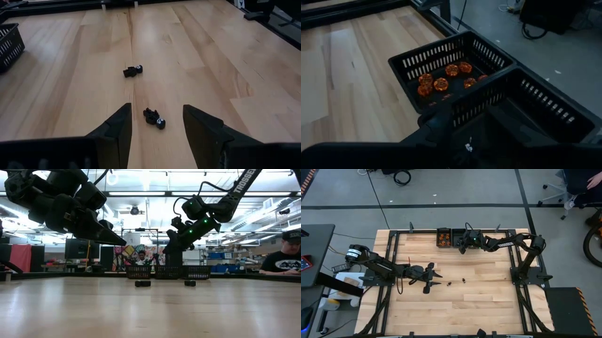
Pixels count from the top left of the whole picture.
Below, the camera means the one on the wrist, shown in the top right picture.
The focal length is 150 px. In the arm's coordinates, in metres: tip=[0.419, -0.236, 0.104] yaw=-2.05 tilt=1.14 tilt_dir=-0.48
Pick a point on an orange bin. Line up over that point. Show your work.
Orange bin: pixel (447, 80)
Going straight down, the gripper lands at: (462, 160)
Error right in the picture ≈ -0.020 m
Error up in the picture ≈ 0.126 m
Picture right, in the arm's axes = (cos(yaw), sin(yaw)) = (cos(-2.05), sin(-2.05)) = (-0.461, -0.887)
Picture up, in the arm's axes = (-sin(yaw), cos(yaw)) = (0.887, -0.461)
Move = error right · picture right + error up · picture up = -0.020 · (-0.461, -0.887) + 0.126 · (0.887, -0.461) = (0.121, -0.040) m
Goal = tip + move = (0.419, -0.236) + (0.121, -0.040) = (0.540, -0.276) m
Distance to move = √(0.121² + (-0.040)²) = 0.127 m
Already lined up (within 0.02 m)? 0.127 ≥ 0.02, so no
